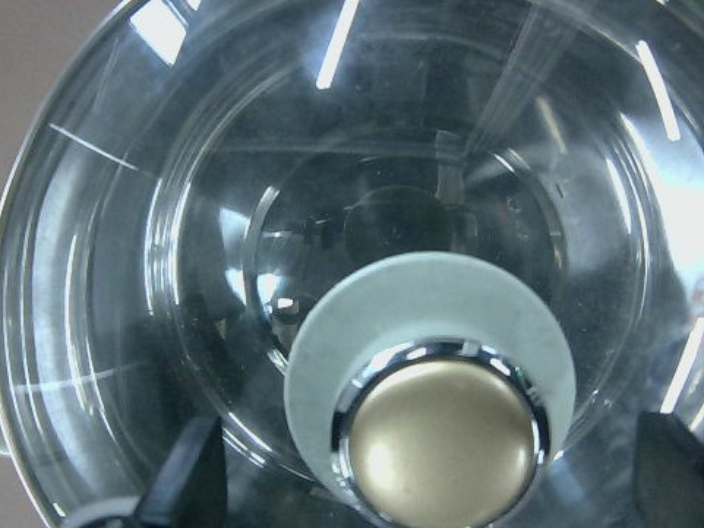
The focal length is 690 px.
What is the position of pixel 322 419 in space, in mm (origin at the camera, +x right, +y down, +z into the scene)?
(-7, 35, 154)

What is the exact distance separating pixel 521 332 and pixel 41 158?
13.1cm

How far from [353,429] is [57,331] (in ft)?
0.354

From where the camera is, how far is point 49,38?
1.007ft

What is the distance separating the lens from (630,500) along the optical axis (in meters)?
0.222

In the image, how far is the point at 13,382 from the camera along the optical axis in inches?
7.61

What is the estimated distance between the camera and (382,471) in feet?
0.438

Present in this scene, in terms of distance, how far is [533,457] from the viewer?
13.3cm

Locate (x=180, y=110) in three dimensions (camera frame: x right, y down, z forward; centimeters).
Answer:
(-5.0, -4.5, 20.4)

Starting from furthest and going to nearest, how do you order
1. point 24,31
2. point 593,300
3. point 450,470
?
1. point 24,31
2. point 593,300
3. point 450,470

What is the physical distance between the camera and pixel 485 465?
13.2 centimetres

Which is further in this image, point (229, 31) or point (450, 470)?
point (229, 31)

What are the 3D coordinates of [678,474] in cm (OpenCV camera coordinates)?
(5.9, 3.8, 12.0)

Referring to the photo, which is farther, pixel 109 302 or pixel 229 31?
pixel 109 302

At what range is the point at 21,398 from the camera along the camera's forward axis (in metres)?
0.195

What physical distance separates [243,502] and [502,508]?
0.130 m

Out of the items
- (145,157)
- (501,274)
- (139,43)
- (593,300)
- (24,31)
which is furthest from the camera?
(24,31)

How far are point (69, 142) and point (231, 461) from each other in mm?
124

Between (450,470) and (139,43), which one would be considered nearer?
(450,470)

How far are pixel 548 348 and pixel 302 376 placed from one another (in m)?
0.056

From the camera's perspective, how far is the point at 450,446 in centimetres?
13.2

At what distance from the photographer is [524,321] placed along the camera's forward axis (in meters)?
0.151
